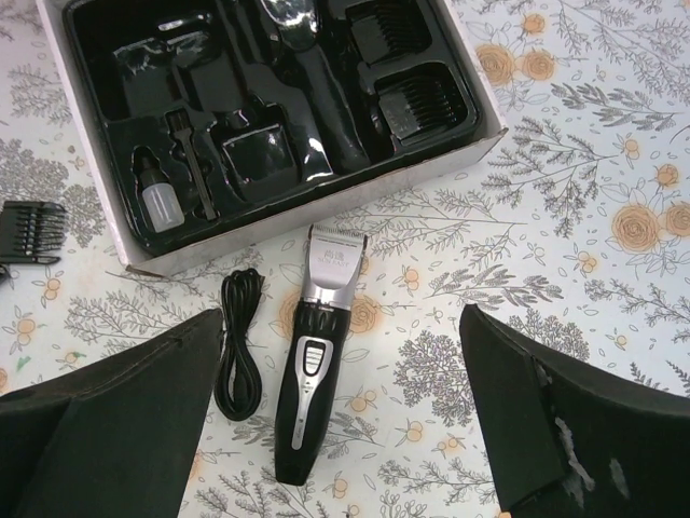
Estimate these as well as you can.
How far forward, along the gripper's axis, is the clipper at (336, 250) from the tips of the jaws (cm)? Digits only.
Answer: 12.3
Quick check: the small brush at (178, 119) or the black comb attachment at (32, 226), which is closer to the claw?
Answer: small brush
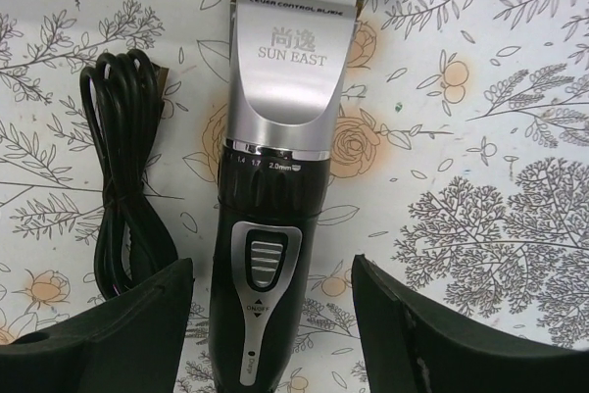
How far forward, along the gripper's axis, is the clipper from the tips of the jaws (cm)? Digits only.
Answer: 4.2
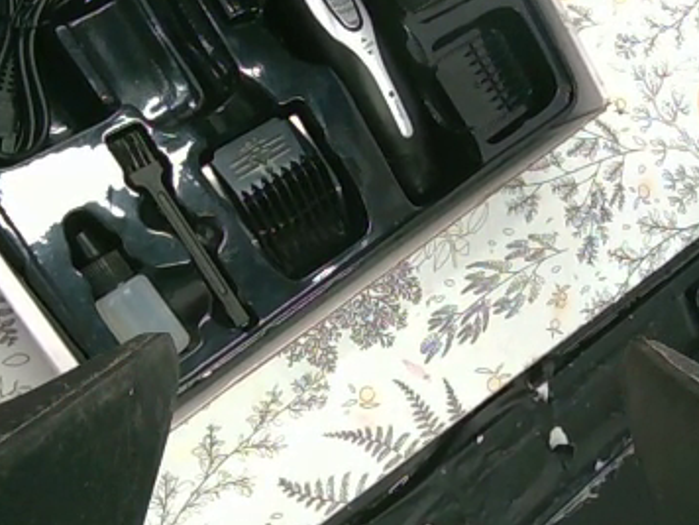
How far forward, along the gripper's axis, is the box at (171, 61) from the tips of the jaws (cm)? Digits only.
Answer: 18.5
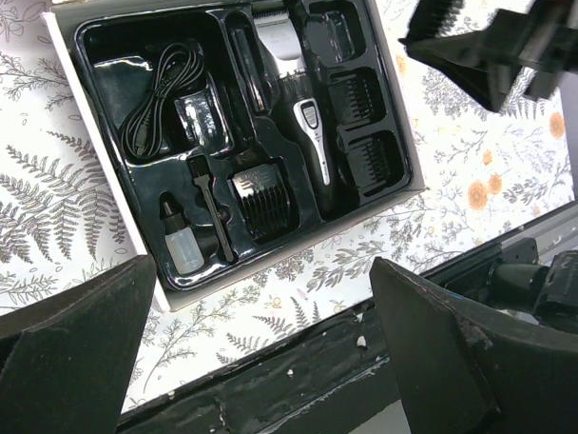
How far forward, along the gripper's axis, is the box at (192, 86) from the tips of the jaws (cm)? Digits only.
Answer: 19.8
